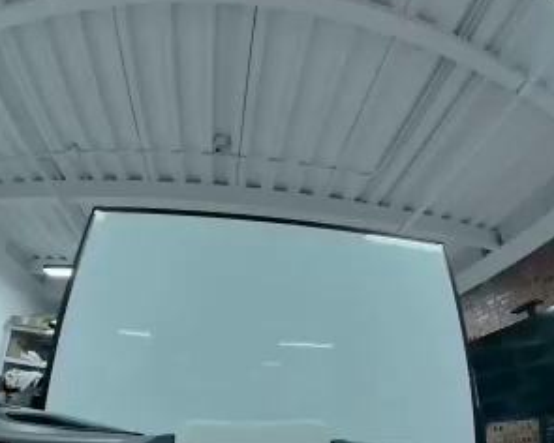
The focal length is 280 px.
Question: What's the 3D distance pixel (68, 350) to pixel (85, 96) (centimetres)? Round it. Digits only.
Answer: 156

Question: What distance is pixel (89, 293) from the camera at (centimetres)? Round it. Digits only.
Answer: 56

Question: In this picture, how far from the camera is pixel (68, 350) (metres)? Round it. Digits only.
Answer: 0.48

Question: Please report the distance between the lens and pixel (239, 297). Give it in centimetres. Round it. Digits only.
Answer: 63

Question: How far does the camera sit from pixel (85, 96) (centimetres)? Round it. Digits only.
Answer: 146

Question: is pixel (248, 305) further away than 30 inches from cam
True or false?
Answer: False

